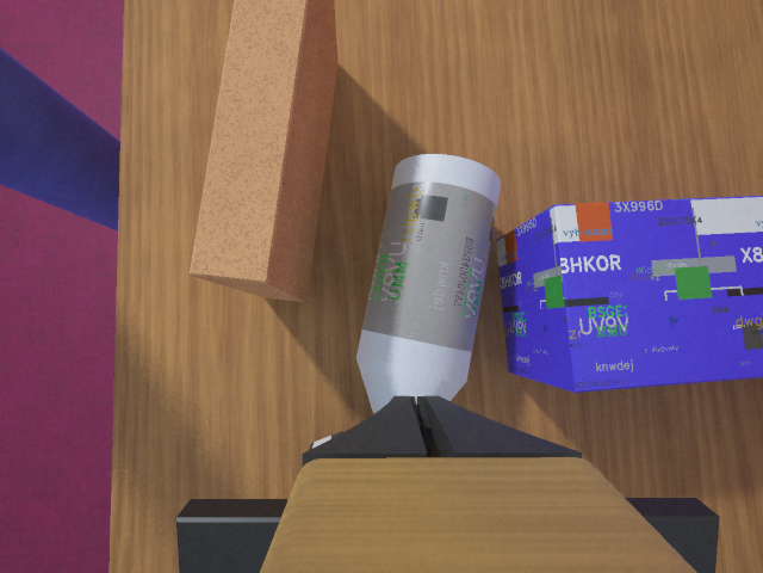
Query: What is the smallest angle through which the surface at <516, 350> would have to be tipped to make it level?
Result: 90°
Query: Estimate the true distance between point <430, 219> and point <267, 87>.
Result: 91 mm
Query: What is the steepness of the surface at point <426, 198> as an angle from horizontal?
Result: 25°
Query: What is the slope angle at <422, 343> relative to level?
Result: 3°
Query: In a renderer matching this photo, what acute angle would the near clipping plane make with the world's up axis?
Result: 83°
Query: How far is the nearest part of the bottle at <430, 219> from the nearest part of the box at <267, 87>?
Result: 36 mm
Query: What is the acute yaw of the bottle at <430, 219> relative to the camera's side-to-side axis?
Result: 79°
